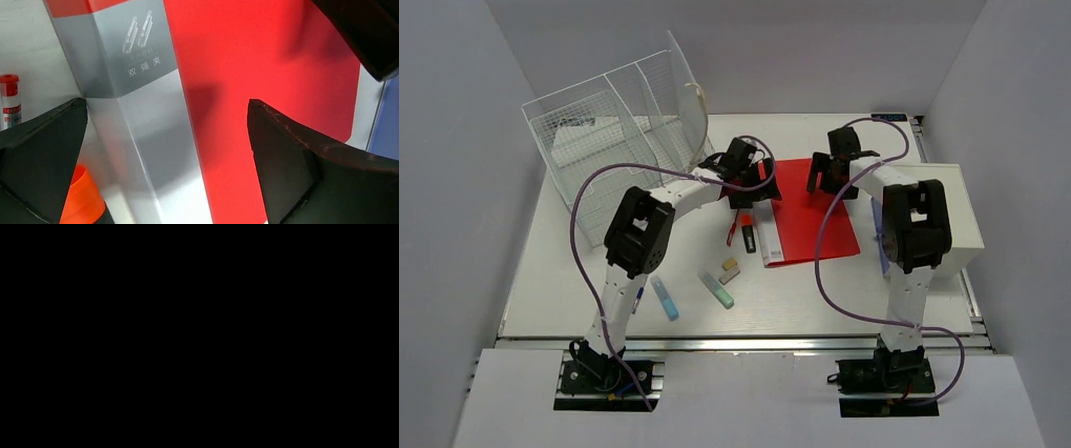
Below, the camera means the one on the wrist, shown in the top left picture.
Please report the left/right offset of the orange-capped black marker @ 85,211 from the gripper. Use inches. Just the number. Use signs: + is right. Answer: -1.7
